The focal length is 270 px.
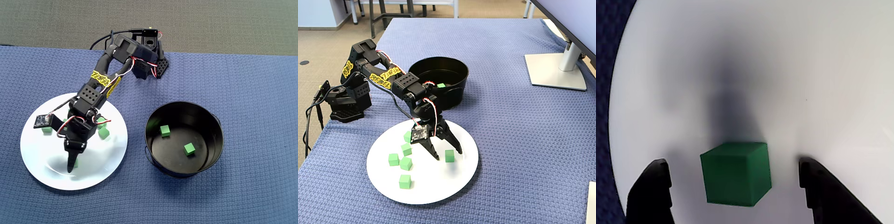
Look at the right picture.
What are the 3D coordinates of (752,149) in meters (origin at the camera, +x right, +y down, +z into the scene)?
(0.003, 0.015, 0.103)

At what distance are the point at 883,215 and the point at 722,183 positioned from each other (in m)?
0.074

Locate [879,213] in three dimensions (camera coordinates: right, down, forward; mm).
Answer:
(60, 47, 98)

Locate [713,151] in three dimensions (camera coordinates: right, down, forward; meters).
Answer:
(-0.013, 0.016, 0.106)

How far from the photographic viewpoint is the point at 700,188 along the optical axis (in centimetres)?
12.9

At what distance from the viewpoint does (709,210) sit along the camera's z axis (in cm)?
13.1

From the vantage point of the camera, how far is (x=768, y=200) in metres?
0.117

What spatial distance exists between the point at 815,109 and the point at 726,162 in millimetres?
40

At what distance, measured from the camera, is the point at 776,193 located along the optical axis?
115 mm

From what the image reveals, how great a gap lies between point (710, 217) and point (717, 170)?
46 millimetres

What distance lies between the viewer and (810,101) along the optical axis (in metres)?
0.101

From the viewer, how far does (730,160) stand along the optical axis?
0.098 meters

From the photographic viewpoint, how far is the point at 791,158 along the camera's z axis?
0.109m

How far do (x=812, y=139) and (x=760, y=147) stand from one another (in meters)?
0.021

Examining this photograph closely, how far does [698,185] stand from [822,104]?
0.074 metres

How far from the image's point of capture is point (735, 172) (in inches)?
3.87

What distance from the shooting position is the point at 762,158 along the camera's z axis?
10.8cm
